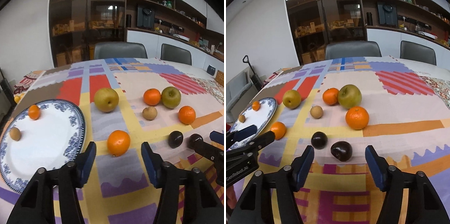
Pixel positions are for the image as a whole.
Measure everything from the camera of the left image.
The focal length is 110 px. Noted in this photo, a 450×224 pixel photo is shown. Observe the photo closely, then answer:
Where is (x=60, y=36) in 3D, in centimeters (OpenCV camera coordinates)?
(-61.4, -89.5, 90.3)

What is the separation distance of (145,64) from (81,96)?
41.3cm

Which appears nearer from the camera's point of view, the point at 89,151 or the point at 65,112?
the point at 89,151

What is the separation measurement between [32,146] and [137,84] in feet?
1.036

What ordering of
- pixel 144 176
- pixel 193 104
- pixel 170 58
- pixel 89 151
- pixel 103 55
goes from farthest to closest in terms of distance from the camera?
pixel 170 58 → pixel 103 55 → pixel 193 104 → pixel 144 176 → pixel 89 151

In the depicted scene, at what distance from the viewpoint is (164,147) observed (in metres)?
0.151

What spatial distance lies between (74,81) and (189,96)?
1.254 ft

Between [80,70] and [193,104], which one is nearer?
[193,104]

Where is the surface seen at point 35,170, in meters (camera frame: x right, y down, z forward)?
(-0.121, 0.088, 0.113)

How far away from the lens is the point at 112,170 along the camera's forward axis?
5.03 inches

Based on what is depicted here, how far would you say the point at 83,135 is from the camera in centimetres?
15.4

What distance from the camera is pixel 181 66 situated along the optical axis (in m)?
0.587

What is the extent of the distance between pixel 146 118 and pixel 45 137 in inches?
7.72

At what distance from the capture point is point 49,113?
21.2 centimetres

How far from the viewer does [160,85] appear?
0.316m

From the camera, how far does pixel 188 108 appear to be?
0.173m

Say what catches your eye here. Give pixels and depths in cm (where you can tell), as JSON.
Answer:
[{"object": "blue-patterned plate", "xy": [75, 120], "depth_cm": 18.3}, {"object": "small brown fruit", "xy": [15, 134]}, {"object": "table", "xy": [123, 174], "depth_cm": 12.3}, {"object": "small orange", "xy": [34, 112], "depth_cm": 18.9}]

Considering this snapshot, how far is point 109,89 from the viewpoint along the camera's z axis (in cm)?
19.7
